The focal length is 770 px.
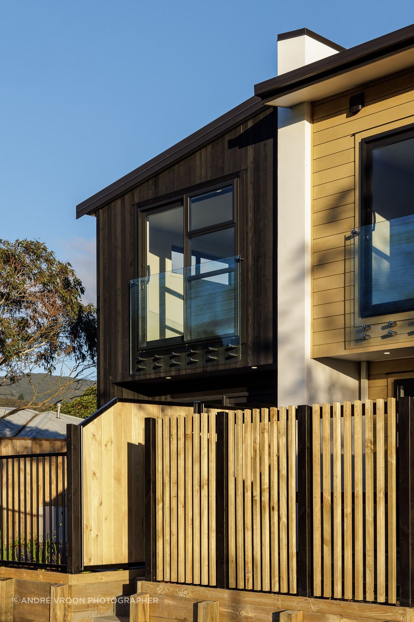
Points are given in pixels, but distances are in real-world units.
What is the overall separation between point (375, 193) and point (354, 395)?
2.94 m

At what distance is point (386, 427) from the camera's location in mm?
8391

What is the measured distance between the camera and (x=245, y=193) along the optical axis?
1209cm

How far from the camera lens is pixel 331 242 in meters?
10.6

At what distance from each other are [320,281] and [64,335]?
15020 mm

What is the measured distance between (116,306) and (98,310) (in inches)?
23.4

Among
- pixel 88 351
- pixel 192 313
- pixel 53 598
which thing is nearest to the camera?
pixel 53 598

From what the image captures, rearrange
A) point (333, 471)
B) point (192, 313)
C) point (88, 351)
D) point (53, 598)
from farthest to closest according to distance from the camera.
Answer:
point (88, 351)
point (192, 313)
point (53, 598)
point (333, 471)

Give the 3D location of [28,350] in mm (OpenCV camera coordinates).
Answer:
(-5490, 1222, 23672)

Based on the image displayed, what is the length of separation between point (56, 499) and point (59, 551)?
85cm

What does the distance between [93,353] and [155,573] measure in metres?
16.8

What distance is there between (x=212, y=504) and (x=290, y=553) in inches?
44.5

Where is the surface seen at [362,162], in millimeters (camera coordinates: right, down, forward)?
(2114, -2019, 10430)

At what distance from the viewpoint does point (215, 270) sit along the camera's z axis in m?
12.1

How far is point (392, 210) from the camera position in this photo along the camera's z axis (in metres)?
10.5

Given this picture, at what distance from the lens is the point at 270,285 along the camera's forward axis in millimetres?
11445

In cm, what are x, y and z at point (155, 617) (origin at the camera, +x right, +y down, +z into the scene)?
(-54, 323, 812)

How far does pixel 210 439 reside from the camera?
814 centimetres

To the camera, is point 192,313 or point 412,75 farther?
point 192,313

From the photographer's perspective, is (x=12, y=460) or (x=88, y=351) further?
(x=88, y=351)

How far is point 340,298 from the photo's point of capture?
34.0 feet

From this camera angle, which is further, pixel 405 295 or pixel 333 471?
pixel 405 295

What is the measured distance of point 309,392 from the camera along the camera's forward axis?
10562 millimetres
